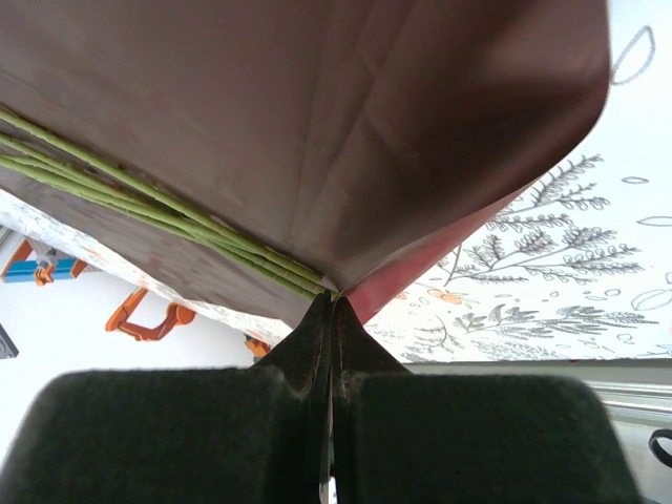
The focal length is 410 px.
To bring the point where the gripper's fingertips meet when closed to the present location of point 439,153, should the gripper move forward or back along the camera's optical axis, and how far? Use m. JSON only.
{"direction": "back", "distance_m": 0.037}

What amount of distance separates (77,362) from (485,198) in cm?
95.6

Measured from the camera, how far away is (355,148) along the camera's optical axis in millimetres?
127

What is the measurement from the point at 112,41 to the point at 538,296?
0.587ft

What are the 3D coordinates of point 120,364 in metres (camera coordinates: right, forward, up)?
(-0.457, 0.860, -0.240)

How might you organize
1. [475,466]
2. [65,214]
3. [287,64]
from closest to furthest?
[475,466] < [287,64] < [65,214]

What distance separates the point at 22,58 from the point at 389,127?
15.1cm

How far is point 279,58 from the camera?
10.6 centimetres

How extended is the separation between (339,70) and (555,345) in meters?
0.184

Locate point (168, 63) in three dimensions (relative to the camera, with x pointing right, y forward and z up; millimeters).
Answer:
(-52, 126, 58)

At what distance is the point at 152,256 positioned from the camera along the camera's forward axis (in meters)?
0.433

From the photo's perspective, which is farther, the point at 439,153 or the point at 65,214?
the point at 65,214

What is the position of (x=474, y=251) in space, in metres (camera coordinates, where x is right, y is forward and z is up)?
(0.051, 0.155, 0.000)

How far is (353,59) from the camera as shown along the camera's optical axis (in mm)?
96

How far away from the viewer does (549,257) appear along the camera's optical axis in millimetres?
139

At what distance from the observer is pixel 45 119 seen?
0.687ft

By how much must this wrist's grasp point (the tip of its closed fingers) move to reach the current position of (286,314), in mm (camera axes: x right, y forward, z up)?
(-50, 266, -45)

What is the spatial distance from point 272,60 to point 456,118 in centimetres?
5.0

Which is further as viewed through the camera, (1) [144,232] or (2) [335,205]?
(1) [144,232]

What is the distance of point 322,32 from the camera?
0.304 feet

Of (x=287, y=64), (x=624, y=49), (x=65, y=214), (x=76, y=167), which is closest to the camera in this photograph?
(x=624, y=49)

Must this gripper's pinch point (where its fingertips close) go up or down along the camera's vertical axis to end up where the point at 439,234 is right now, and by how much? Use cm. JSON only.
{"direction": "up", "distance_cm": 2.5}

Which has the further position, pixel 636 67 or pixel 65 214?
pixel 65 214

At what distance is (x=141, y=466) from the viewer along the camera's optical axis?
30 millimetres

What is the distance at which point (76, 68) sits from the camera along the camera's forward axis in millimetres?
152

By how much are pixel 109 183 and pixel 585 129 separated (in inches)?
10.21

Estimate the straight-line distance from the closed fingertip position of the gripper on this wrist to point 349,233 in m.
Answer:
0.045
